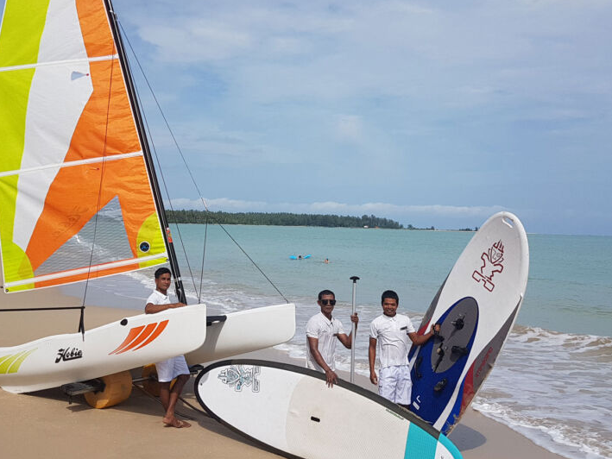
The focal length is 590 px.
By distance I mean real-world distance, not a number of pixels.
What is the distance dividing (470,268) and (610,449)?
1887mm

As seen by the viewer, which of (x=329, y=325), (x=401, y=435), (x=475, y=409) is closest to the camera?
(x=401, y=435)

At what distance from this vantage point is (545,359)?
9063mm

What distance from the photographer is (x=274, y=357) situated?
776 cm

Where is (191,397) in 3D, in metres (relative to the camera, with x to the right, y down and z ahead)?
(-1.06, 1.53, 5.50)

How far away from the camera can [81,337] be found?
464cm

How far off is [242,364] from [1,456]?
1.72 meters

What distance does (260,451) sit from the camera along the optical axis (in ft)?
14.0

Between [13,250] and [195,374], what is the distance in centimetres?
211

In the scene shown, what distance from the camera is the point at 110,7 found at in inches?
209

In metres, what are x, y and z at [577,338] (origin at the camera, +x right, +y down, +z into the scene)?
(4.74, 1.90, 10.79)

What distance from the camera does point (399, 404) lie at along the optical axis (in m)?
4.45

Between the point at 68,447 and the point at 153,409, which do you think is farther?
the point at 153,409

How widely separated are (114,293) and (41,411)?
8.89 metres

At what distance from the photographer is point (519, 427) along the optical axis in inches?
222

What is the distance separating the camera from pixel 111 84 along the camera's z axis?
17.2 ft

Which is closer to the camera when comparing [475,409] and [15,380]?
[15,380]

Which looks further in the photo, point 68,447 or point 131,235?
point 131,235

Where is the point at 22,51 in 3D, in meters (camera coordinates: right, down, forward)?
(-2.59, -1.63, 5.22)

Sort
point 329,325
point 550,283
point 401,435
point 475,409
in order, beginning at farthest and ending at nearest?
point 550,283
point 475,409
point 329,325
point 401,435

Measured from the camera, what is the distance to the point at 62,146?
5.25 metres

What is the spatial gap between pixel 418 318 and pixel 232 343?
8504 millimetres

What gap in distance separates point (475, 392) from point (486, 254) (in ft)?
3.74
